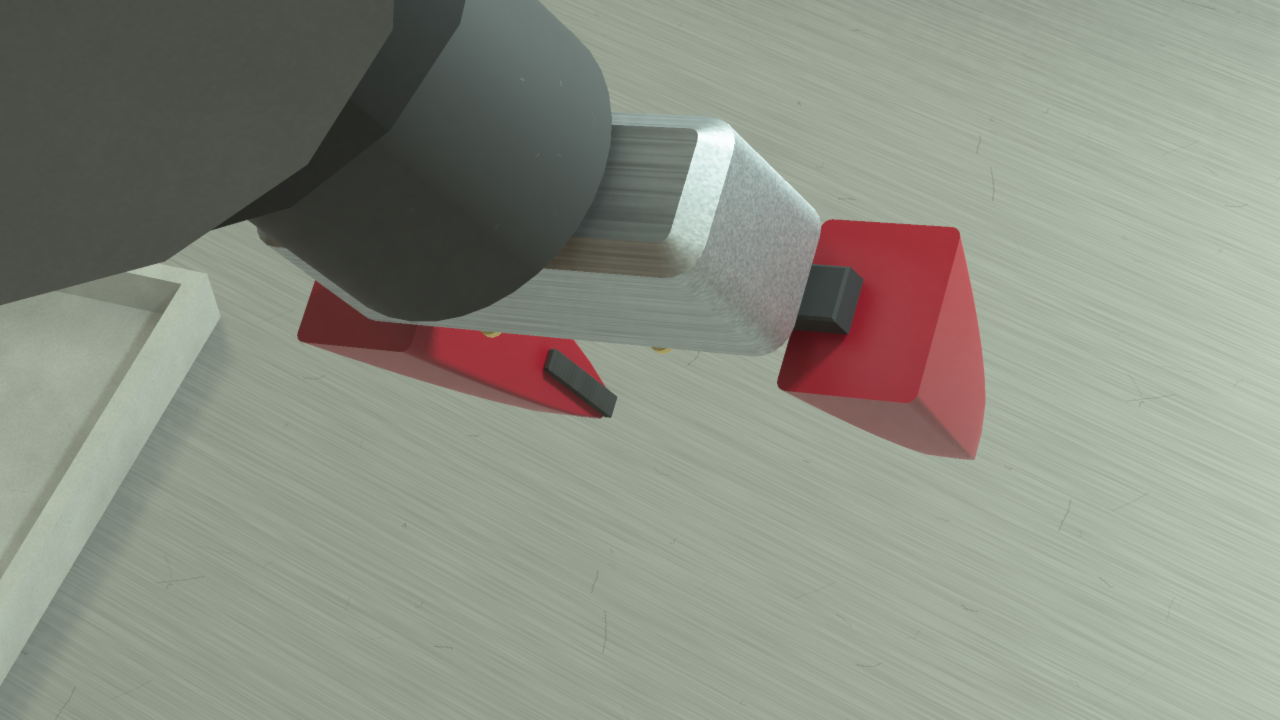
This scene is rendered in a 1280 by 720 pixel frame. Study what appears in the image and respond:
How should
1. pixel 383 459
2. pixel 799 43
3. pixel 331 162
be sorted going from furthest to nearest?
pixel 799 43, pixel 383 459, pixel 331 162

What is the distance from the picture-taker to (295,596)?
0.928 meters

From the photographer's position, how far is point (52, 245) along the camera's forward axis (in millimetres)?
371

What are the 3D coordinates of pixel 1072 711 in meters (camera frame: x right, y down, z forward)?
(0.122, 0.099, 0.870)

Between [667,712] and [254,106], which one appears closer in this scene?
[254,106]

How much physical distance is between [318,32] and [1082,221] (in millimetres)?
662

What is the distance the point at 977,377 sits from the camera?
0.516 m

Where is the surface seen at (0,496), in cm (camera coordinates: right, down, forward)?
(-20.0, 4.3, 96.4)

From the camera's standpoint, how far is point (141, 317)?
100.8 cm

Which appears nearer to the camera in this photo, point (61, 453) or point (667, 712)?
point (667, 712)

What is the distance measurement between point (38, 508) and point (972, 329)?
20.37 inches

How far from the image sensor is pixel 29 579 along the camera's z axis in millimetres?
922

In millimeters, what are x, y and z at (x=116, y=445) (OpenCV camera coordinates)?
(-163, 27, 958)

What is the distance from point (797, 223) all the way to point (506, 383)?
9.3cm

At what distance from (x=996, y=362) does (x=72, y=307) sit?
30.4 centimetres

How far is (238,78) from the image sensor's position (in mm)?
359

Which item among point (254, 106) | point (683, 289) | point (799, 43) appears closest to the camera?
point (254, 106)

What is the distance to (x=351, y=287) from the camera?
0.461 m

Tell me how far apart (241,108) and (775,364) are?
2.012 ft

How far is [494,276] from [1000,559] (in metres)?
0.475

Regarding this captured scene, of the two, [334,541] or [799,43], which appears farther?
[799,43]

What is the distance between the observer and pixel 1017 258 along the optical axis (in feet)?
3.237

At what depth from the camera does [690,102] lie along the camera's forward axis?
1051 mm
